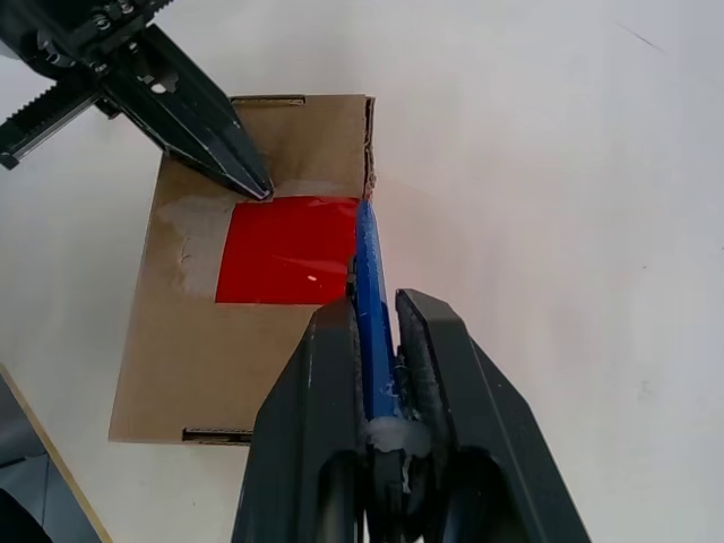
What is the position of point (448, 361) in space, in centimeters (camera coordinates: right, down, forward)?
(1.4, 1.4, 6.7)

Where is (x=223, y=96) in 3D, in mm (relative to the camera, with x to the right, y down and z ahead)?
(-48, -63, 163)

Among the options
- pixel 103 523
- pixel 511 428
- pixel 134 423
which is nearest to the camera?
pixel 511 428

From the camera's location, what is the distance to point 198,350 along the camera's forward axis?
0.488ft

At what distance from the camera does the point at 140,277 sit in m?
0.160

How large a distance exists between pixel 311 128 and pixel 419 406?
0.463 feet

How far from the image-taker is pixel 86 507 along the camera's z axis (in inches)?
7.94

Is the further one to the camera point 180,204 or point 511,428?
point 180,204

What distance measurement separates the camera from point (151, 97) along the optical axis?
155 mm

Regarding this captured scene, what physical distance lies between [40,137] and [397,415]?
0.563 feet

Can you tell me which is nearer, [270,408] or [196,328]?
[270,408]

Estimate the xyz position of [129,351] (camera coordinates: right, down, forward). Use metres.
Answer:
(-0.076, 0.028, 0.150)

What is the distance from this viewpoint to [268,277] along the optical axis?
15.7 centimetres

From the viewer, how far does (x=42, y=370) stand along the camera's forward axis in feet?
0.742

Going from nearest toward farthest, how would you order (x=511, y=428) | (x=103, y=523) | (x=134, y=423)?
(x=511, y=428) → (x=134, y=423) → (x=103, y=523)

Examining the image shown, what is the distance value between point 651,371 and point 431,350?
0.640 ft

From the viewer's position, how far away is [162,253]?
6.40 inches

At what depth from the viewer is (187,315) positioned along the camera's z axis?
0.504 feet

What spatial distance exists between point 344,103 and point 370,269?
11.2 cm

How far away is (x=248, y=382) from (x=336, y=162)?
90 mm

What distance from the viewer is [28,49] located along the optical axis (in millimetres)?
151
